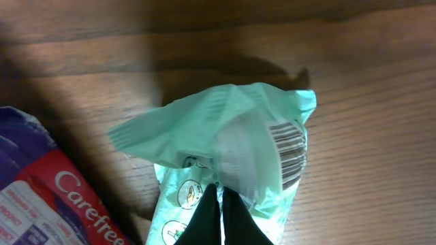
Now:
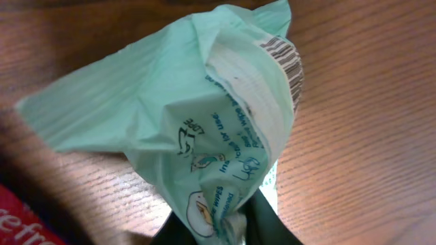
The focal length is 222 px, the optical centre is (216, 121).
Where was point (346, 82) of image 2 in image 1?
[376, 146]
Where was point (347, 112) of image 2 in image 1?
[374, 171]
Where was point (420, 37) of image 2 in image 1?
out of view
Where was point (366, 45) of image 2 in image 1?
[402, 118]
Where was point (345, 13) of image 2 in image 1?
[383, 90]
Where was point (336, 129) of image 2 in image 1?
[361, 184]
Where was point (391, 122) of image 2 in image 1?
[422, 187]
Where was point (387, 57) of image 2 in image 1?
[424, 129]
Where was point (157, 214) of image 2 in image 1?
hidden
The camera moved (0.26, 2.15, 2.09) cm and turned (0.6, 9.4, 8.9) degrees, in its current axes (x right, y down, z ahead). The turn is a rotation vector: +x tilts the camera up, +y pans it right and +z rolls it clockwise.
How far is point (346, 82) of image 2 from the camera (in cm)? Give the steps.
Match in image 1: (376, 146)
Lens distortion: small
Without the rotation = (376, 146) rotated by (-0.6, -9.4, -8.9) degrees = (328, 126)
Disparity in y = 126 - 82 = 44 px
Pixels from centre = 126 - 121 = 5 px
Depth = (focal length × move down - pixels from centre × move ahead) / disparity = (222 × 2.15 - 5 × 2.09) / 44 = (477.3 - 10.45) / 44 = 466.85 / 44 = 10.6 cm
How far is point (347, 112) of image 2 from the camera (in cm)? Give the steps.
Match in image 1: (374, 171)
Lens distortion: small
Without the rotation = (374, 171) rotated by (-0.6, -9.4, -8.9) degrees = (330, 148)
Disparity in y = 148 - 112 = 36 px
Pixels from centre = 148 - 121 = 27 px
Depth = (focal length × move down - pixels from centre × move ahead) / disparity = (222 × 2.15 - 27 × 2.09) / 36 = (477.3 - 56.43) / 36 = 420.87 / 36 = 11.7 cm
